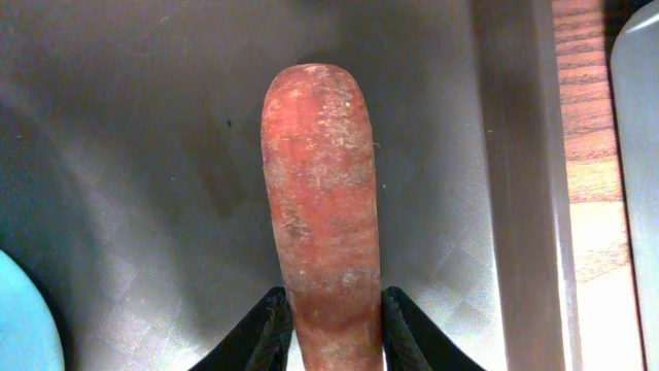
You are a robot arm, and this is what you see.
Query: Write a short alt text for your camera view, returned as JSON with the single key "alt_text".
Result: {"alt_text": "A reddish-orange, carrot-like object between black gripper fingers, over a dark grey surface"}
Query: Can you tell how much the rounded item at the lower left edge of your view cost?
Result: No, I can't tell its price from the image.
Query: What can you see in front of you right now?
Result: I see a long, rounded reddish-orange object that looks like a carrot between my black gripper fingertips, with a dark grey surface beneath it and some wood showing at the right.
Query: Depth estimate for the carrot at (320, 196), please. I need it in m.
Result: 0.08 meters
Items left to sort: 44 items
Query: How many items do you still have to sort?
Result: 44 items
